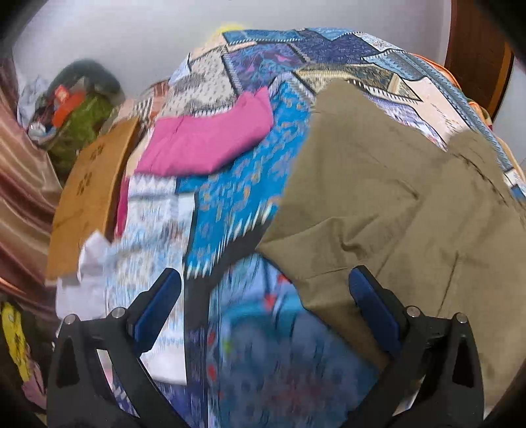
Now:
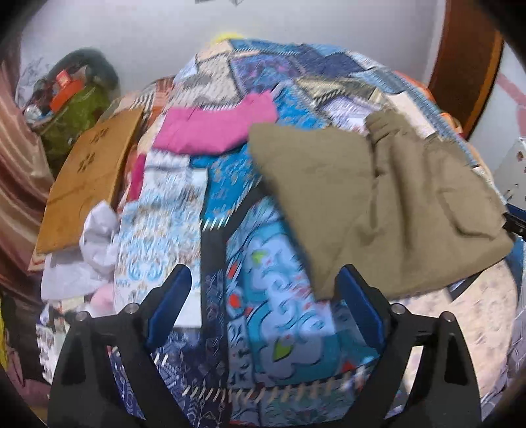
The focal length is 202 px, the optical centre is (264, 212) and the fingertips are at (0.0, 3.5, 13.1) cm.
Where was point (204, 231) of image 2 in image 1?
[188, 278]
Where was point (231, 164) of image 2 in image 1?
[221, 187]
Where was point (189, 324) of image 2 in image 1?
[175, 379]
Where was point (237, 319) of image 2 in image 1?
[214, 392]
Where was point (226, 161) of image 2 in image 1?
[215, 182]
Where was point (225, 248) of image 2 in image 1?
[208, 302]
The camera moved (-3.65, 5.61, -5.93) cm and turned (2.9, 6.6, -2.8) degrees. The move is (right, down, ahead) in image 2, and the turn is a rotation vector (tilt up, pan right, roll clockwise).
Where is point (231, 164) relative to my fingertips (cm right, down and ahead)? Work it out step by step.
In image 1: (221, 187)
Lens distortion: small
With the camera's turn undone = (221, 187) rotated by (-2.9, -6.6, 2.8) degrees = (197, 194)
Parallax in x = 197 - 231 = -34 px
Pixels from centre = 197 - 264 = -67 px
Depth = (focal length * move right - pixels from centre * move ahead) / parallax = (202 * (-3.65) - (-67) * (-5.93)) / (-34) = (-737.3 - 397.31) / (-34) = -1134.61 / (-34) = 33.4 cm
Right of the camera = (x - centre x) * depth / focal length = (231 - 264) * 33.4 / 202 = -5.5 cm
Down from the camera = (y - centre y) * depth / focal length = (164 - 212) * 33.4 / 202 = -7.9 cm
Offset = (right, down, depth) - fingertips = (-5.5, -7.9, 33.4) - (0.0, 3.5, 13.1) = (-5.5, -11.4, 20.3) cm
Between the fingers? no
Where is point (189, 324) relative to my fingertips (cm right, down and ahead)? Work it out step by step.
In image 1: (175, 379)
Lens distortion: too large to triangulate
Estimated depth ~ 17.4 cm
Right of the camera ~ -7.6 cm
Down from the camera ~ 11.6 cm
Offset = (right, down, depth) - fingertips = (-7.6, 11.6, 17.4) - (0.0, 3.5, 13.1) = (-7.6, 8.1, 4.3) cm
Between the fingers? no
